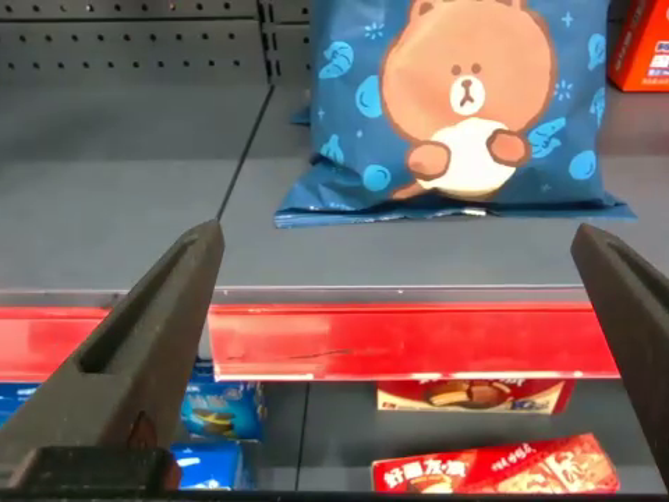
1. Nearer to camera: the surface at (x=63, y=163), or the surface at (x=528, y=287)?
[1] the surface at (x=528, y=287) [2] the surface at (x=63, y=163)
1
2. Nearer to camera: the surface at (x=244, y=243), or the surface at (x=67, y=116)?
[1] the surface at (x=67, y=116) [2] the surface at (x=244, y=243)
2
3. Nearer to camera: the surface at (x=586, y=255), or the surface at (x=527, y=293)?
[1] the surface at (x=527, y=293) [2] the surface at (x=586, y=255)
2
